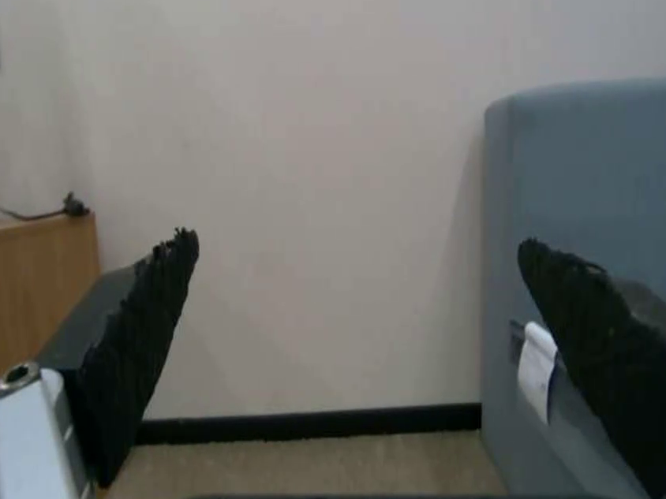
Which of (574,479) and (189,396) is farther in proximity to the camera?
(189,396)

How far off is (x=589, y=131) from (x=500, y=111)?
0.151 m

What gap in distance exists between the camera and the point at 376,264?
87.9 cm

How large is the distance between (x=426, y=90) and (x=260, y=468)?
0.720 metres

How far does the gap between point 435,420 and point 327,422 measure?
0.256 meters

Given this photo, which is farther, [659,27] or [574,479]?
[659,27]

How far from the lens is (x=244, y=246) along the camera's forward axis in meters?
0.868

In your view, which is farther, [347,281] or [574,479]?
[347,281]

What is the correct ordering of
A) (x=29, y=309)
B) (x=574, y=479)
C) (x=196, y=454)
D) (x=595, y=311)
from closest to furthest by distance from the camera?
(x=595, y=311), (x=574, y=479), (x=29, y=309), (x=196, y=454)

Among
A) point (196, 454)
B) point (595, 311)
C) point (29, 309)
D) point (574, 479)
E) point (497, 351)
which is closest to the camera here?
point (595, 311)

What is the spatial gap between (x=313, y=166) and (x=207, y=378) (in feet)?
1.472

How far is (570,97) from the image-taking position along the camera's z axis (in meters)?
0.691

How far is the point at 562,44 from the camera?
832mm

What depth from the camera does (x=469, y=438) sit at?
89.8cm

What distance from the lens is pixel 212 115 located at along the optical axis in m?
0.837

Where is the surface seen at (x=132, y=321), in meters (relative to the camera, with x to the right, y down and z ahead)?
(-0.044, 0.012, 0.083)

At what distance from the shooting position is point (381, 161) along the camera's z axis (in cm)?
85.5

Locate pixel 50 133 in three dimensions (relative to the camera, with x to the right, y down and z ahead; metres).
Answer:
(-0.627, -0.194, 0.830)

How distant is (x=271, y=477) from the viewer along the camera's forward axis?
2.665 feet

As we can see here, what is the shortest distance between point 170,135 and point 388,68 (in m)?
0.494

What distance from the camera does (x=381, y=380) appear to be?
91.0 centimetres

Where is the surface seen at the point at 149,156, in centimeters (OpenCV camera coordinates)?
(-40.8, -15.6, 84.1)

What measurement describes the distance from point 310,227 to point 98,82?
0.524 m
